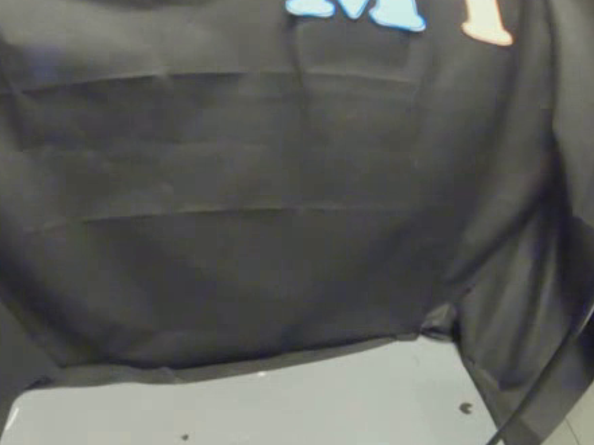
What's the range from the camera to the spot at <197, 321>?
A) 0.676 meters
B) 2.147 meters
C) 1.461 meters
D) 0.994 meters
D
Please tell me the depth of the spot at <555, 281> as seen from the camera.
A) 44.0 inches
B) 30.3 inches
A
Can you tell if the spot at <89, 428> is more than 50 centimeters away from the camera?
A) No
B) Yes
B
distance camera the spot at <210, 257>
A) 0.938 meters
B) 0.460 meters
A
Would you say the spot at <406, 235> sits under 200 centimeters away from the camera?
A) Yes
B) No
A
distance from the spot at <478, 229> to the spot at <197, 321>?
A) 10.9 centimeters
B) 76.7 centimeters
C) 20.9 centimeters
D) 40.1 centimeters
B
